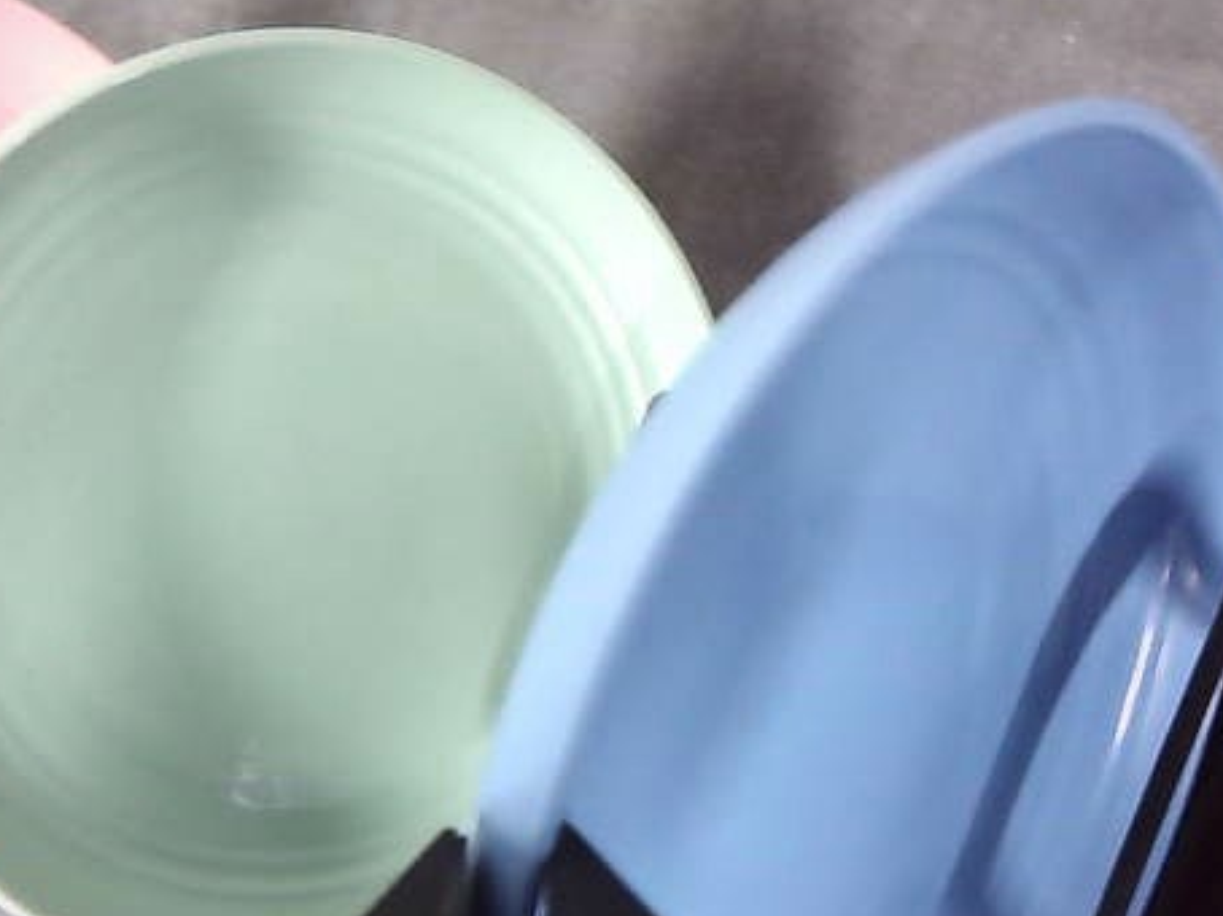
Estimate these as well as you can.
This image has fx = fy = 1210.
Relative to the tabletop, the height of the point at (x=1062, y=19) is 0.0 inches.
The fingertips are 7.4 inches off the tabletop.
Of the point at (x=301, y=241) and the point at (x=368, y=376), the point at (x=368, y=376) is lower.
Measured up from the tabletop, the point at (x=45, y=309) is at 5.4 inches.
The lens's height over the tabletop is 11.9 inches.
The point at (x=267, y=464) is 3.4 inches above the tabletop.
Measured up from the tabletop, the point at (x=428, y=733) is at 1.7 inches.
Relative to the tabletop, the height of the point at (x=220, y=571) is 3.4 inches.
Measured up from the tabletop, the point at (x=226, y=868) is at 3.1 inches.
